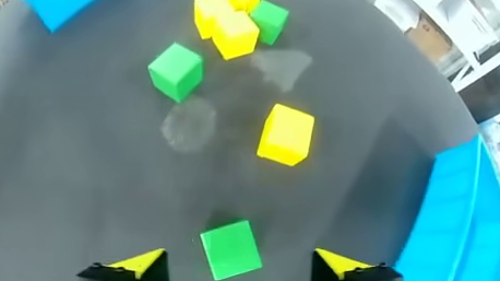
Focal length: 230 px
How wide does the small green cube at x=231, y=249 measure? No need to be exact.
Answer: I'd estimate 3 cm.
How far away does the black tabletop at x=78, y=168 sit from the point where this was shot? No need to be exact.
Answer: It's about 15 cm away.
Can you tell how far the lone yellow cube at x=286, y=133 is from the camera? No need to be exact.
Answer: Approximately 15 cm.
